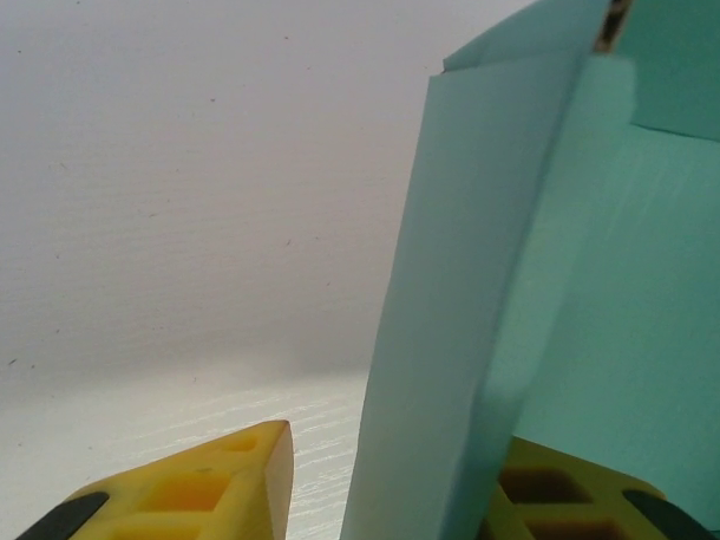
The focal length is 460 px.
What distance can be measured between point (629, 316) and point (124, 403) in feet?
0.457

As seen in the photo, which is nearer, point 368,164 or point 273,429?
point 273,429

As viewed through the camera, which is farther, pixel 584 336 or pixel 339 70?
pixel 339 70

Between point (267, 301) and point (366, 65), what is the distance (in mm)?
92

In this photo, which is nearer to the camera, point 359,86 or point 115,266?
point 115,266

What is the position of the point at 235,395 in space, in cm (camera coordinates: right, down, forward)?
(-3.8, 3.8, 13.9)

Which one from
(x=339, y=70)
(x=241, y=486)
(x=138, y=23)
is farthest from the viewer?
(x=339, y=70)

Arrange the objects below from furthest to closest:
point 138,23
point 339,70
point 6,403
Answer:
point 339,70
point 138,23
point 6,403

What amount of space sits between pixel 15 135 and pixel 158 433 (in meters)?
0.092

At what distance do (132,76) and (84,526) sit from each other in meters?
0.126

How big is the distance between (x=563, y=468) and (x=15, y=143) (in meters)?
0.151

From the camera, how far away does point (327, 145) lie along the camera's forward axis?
0.519 feet

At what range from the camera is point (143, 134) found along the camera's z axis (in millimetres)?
137

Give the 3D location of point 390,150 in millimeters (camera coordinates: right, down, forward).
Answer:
(11, -43, 167)

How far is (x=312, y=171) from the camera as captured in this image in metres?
0.155

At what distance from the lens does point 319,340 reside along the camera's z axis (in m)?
0.150

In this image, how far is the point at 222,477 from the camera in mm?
69

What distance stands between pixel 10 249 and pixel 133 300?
0.111 feet

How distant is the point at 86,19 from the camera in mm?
134

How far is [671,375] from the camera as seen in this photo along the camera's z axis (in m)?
0.129

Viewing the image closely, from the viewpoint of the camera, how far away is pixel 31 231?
0.124 m

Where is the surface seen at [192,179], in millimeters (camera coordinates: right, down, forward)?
(-51, -28, 141)

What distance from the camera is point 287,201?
151 mm
